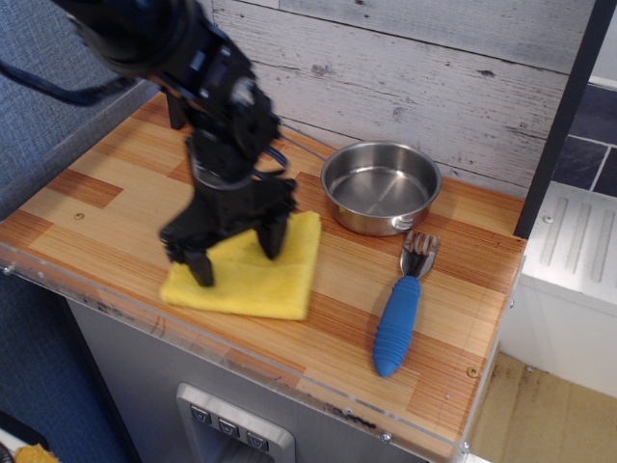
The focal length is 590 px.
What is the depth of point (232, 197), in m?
0.38
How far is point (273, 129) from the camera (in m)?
0.36
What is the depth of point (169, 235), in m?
0.39
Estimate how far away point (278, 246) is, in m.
0.45
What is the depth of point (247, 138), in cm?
33.6
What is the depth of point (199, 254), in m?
0.40
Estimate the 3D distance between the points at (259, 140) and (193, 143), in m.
0.06
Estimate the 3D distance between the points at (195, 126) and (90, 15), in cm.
12.1
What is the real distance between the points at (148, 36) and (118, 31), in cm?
1.3
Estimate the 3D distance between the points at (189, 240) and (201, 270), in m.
0.03
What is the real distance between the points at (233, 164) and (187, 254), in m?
0.08
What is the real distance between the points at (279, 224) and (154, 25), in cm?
21.4
